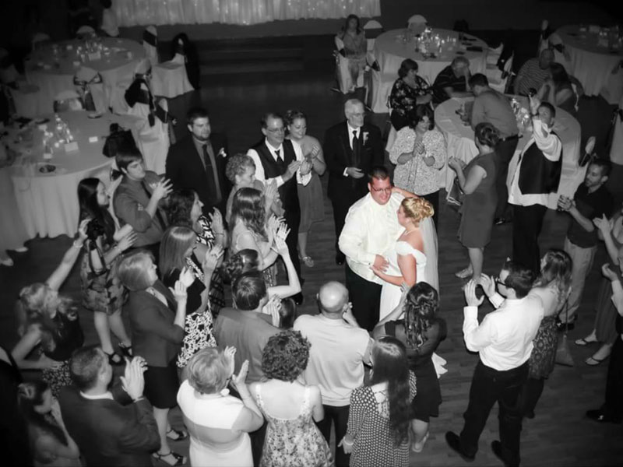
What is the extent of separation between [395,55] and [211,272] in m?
5.67

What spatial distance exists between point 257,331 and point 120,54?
247 inches

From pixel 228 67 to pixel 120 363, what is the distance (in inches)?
285

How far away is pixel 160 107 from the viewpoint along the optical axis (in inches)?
261

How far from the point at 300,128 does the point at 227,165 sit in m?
0.78

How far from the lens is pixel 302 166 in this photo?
460cm

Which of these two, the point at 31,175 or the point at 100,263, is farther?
the point at 31,175

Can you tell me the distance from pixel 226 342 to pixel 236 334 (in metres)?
0.10

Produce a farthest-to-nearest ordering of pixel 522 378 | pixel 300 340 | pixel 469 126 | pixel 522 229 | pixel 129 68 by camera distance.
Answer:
1. pixel 129 68
2. pixel 469 126
3. pixel 522 229
4. pixel 522 378
5. pixel 300 340

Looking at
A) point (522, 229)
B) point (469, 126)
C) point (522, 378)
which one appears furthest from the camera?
point (469, 126)

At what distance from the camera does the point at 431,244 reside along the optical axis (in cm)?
393

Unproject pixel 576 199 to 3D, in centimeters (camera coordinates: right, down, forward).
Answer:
(195, -25, 429)

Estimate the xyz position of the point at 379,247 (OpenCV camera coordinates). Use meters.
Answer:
(0.46, 0.09, 3.93)

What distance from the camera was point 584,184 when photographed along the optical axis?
425 centimetres

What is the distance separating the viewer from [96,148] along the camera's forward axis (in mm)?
5914

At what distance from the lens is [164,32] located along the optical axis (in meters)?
11.7

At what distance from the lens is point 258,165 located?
4.63 meters

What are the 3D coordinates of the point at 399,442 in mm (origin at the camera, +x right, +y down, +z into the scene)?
(434, 1027, 2865)

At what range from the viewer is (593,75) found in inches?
347

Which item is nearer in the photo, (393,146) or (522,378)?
(522,378)

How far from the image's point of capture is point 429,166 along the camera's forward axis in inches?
190

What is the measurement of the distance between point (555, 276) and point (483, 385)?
0.77 metres

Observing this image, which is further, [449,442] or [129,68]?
[129,68]
